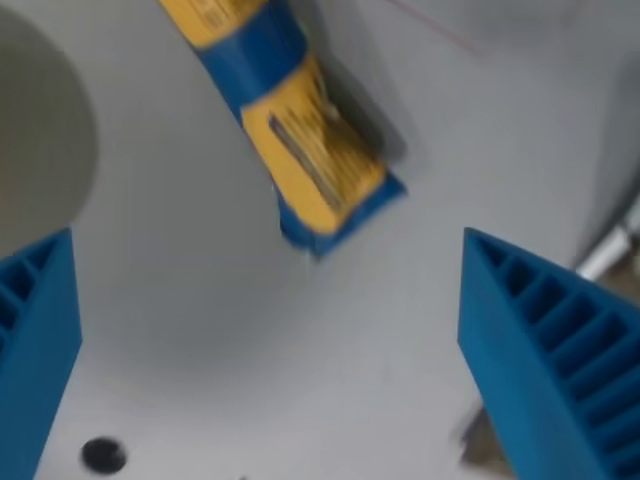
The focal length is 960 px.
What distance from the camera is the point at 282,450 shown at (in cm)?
37.6

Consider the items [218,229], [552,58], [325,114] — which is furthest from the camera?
[218,229]

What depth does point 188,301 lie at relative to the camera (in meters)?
0.348

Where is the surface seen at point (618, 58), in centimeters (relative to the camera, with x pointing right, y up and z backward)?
(9.5, 5.8, -31.7)

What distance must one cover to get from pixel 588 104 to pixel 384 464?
0.157 m

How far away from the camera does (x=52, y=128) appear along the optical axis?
0.320 meters

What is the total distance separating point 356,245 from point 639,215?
3.70 inches

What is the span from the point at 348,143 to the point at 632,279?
117mm

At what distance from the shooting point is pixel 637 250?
328 millimetres

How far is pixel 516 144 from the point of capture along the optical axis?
0.328 m

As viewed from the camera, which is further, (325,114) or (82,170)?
(82,170)

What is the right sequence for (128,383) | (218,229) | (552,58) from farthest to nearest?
(128,383)
(218,229)
(552,58)

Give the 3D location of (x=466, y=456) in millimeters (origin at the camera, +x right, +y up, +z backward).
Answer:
(56, -83, -374)

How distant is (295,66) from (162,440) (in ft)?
0.542

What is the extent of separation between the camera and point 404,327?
0.355 metres

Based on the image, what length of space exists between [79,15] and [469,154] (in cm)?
13.6

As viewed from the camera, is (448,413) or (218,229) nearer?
(218,229)

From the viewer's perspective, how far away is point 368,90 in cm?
31.9

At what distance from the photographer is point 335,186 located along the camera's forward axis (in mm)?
299

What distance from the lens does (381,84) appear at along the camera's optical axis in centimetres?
31.8

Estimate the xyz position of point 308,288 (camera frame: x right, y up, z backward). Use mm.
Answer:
(-4, -18, -348)

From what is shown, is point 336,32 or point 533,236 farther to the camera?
point 533,236

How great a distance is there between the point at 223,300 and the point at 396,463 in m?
0.097
